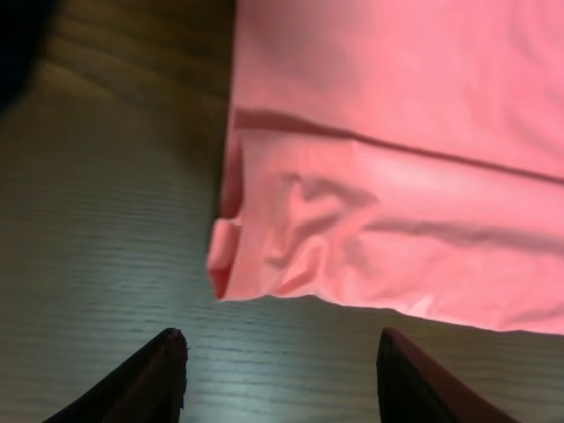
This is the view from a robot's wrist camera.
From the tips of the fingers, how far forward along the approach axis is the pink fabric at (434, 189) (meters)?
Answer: Approx. 0.149 meters
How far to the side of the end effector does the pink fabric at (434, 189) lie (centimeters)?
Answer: 10.0 centimeters to the right
